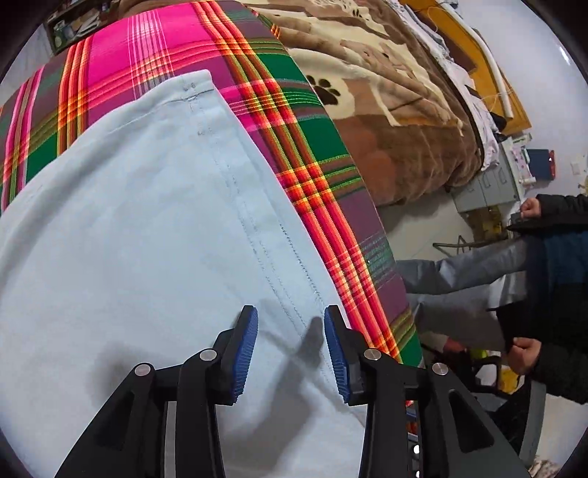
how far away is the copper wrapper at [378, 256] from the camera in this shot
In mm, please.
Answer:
not in this picture
